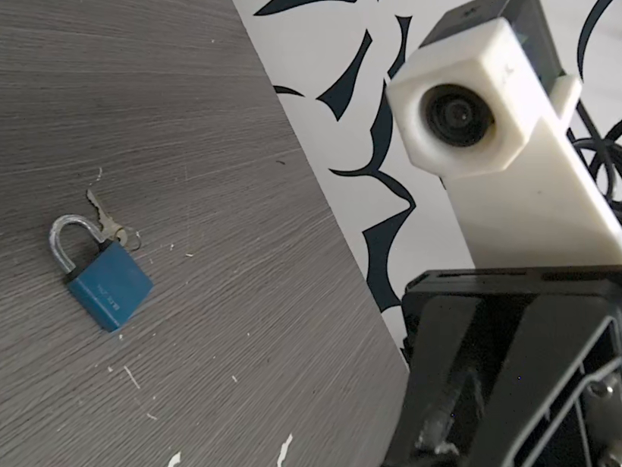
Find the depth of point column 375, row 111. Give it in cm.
67.9 cm
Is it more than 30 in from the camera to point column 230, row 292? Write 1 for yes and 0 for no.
0
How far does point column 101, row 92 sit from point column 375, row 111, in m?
0.377 m
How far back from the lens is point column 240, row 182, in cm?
51.5 cm
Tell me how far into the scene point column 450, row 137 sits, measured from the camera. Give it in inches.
5.5 in
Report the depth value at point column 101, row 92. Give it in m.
0.403 m
